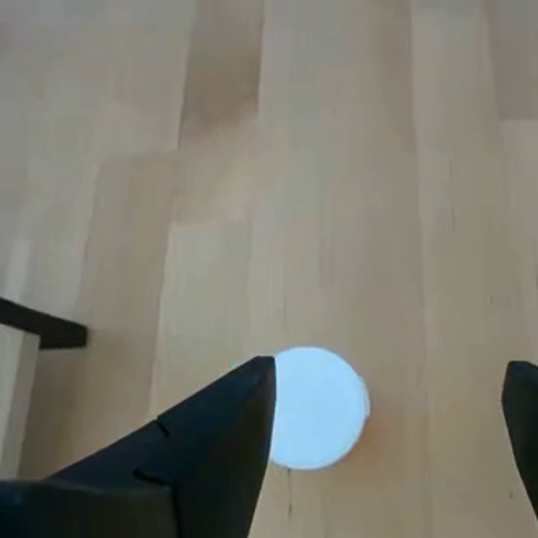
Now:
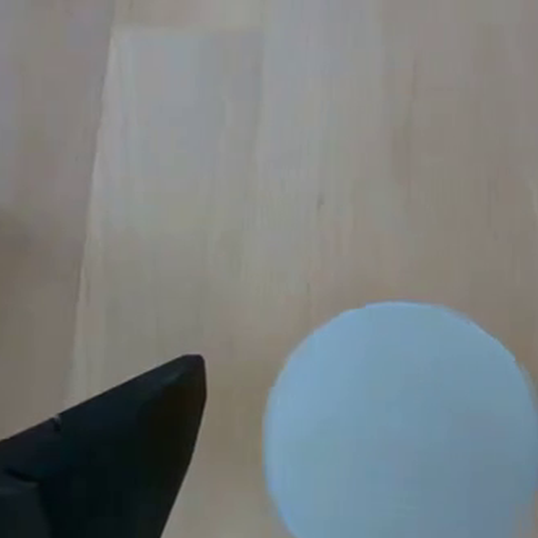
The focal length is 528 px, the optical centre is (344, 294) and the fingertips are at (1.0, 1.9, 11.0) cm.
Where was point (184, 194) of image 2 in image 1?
[211, 314]
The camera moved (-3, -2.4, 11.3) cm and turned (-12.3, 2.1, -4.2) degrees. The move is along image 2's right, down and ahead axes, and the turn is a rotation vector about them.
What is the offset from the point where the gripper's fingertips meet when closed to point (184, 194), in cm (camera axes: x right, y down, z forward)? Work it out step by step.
In image 1: (211, 314)
Lens distortion: small
Without the rotation = (211, 314) rotated by (12.3, -2.1, 4.2) degrees = (191, 188)
Parallax in x = 191 − 184 = 7 px, too small to triangulate
Depth by eye ≈ 15.7 cm
Right of the camera = (x − centre x) × depth ÷ focal length = (184 − 344) × 15.7 ÷ 528 = -4.8 cm
Down from the camera = (y − centre y) × depth ÷ focal length = (194 − 294) × 15.7 ÷ 528 = -3.0 cm
From the fingertips = (right, down, depth) − fingertips = (-4.8, -3.0, 15.7) − (1.0, 1.9, 11.0) = (-5.8, -4.9, 4.7) cm
Between the fingers? no
